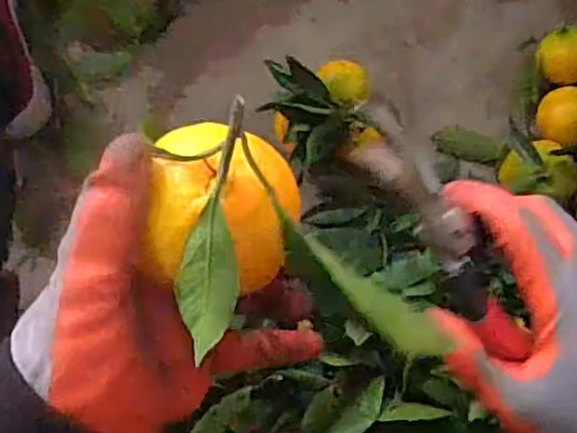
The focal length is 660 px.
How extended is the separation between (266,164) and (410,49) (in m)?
0.527

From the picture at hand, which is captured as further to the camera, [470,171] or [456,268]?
[470,171]

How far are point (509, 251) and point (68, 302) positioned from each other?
17.5cm

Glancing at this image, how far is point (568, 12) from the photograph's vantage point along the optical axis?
71.9 cm

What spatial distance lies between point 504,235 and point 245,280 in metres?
0.111

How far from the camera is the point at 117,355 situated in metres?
0.247

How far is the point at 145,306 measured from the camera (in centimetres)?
26.6

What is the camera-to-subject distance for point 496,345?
0.269m

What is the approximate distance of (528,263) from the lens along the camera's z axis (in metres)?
0.269

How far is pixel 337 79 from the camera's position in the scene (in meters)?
0.676

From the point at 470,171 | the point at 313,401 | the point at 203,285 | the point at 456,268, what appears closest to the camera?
the point at 203,285

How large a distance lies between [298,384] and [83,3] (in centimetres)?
43.2

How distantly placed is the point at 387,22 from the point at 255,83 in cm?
16.4

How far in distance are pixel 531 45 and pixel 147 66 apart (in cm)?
41.7

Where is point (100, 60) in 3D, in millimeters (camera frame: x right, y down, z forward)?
(-189, -158, 704)

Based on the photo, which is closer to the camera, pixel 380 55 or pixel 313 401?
pixel 313 401

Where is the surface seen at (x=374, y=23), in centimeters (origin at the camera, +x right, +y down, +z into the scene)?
(9.7, -21.4, 73.8)

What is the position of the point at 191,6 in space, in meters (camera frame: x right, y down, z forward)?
(-0.098, -0.217, 0.707)

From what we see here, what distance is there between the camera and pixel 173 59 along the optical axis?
2.352 feet

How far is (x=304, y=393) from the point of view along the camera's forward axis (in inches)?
24.93

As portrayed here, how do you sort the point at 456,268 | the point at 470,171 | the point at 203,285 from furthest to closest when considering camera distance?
the point at 470,171, the point at 456,268, the point at 203,285

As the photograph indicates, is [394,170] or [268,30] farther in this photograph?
[268,30]

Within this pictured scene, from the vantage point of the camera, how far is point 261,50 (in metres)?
0.721
